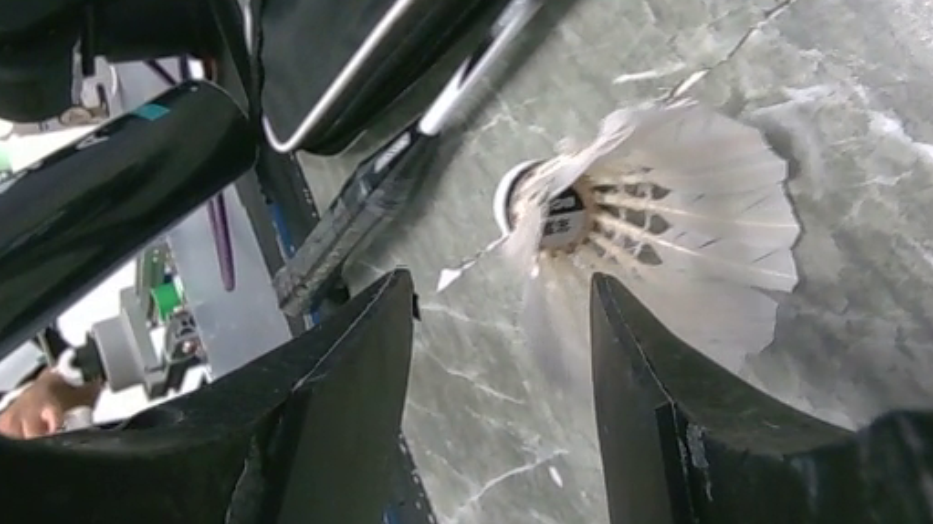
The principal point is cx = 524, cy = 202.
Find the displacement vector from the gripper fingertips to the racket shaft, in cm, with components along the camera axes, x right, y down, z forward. (-1.6, -5.3, 8.2)
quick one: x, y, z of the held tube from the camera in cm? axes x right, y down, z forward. (-21.8, 0.2, 35.9)
